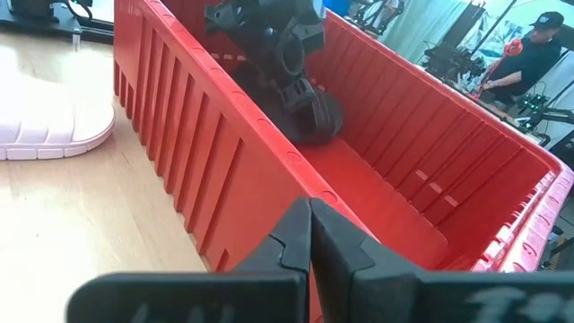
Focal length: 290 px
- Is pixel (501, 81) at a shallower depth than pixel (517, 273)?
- Nope.
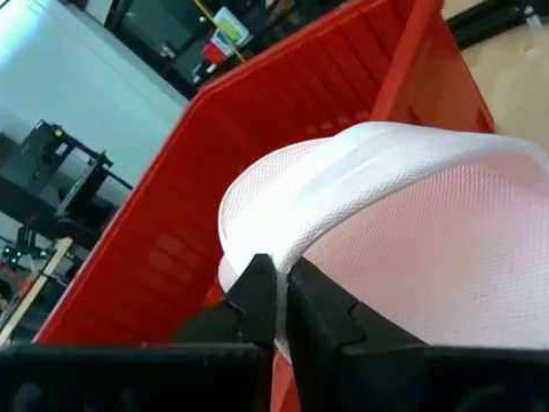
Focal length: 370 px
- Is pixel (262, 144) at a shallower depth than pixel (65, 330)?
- Nope.
